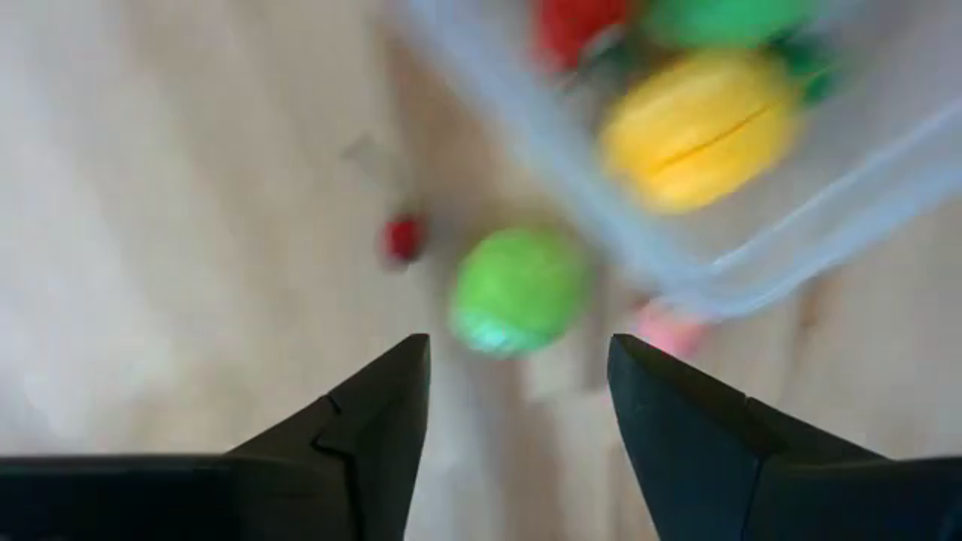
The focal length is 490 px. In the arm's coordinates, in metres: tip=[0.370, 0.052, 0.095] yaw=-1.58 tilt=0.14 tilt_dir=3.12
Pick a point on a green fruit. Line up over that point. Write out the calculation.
Green fruit: pixel (517, 289)
Where the gripper would land: (510, 199)
Gap right in the picture ≈ 0.002 m
Gap up in the picture ≈ -0.023 m
Picture right, in the arm's axes = (cos(yaw), sin(yaw)) = (cos(-1.58), sin(-1.58)) = (-0.009, -1.000)
Picture up, in the arm's axes = (-sin(yaw), cos(yaw)) = (1.000, -0.009)
Move = gap right × picture right + gap up × picture up = 0.002 × (-0.009, -1.000) + (-0.023) × (1.000, -0.009) = (-0.023, -0.002) m
Target = tip + move = (0.370, 0.052) + (-0.023, -0.002) = (0.347, 0.050) m
Length of the move = √((-0.023)² + (-0.002)²) = 0.023 m
Lined up to begin with (within 0.02 m)? 0.023 ≥ 0.02, so no
